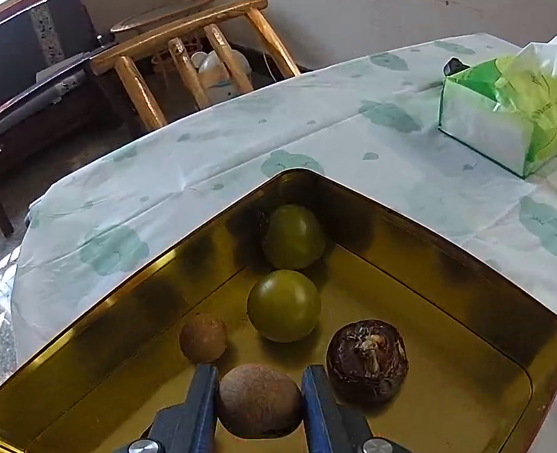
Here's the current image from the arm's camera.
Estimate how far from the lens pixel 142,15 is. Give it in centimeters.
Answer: 174.1 centimeters
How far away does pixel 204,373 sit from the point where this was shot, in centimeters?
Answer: 10.8 centimeters
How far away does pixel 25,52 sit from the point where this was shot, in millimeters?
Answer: 1738 millimeters
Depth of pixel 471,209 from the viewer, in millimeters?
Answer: 244 millimeters
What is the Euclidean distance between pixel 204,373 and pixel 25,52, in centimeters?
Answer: 244.8 centimeters
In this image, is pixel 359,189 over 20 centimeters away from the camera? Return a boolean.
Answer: true
